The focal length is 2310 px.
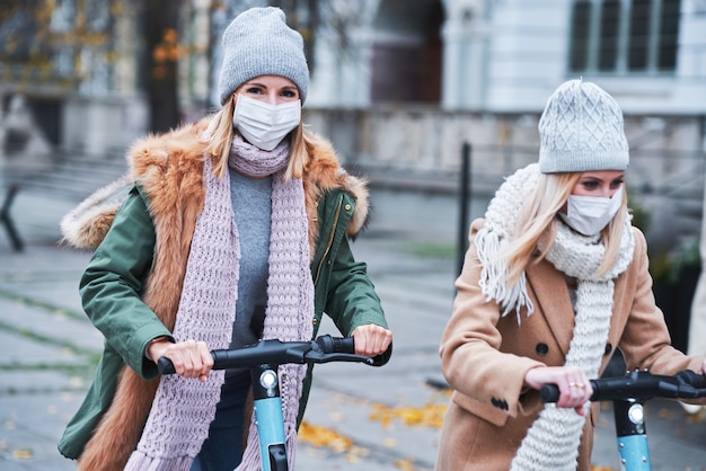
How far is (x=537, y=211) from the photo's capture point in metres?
6.14

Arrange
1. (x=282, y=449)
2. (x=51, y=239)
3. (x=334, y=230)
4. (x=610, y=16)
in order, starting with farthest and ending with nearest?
(x=610, y=16) → (x=51, y=239) → (x=334, y=230) → (x=282, y=449)

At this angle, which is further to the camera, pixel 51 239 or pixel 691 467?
pixel 51 239

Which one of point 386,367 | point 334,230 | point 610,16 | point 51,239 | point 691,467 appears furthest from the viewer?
point 610,16

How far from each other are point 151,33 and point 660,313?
2624 centimetres

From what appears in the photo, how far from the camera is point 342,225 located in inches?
272

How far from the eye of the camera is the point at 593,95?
602 cm

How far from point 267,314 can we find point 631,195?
12059mm

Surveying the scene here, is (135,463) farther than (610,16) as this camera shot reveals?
No

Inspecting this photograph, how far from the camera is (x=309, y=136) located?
7.12 m

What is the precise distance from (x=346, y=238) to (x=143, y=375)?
4.37 ft

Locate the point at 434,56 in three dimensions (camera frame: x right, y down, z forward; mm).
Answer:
(1824, -3988, 51469)

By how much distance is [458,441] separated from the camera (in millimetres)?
6367

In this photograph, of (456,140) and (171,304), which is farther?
(456,140)

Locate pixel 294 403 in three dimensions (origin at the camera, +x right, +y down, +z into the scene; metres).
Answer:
(-0.17, 0.49, 6.71)

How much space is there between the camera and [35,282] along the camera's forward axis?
81.8ft

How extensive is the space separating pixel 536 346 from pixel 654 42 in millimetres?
33295

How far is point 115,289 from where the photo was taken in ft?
20.1

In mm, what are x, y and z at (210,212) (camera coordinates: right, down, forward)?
(-400, -65, 6469)

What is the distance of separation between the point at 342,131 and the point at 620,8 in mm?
6110

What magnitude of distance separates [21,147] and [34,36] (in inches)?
719

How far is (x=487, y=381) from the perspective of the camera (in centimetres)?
561

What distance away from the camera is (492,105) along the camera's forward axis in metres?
43.1
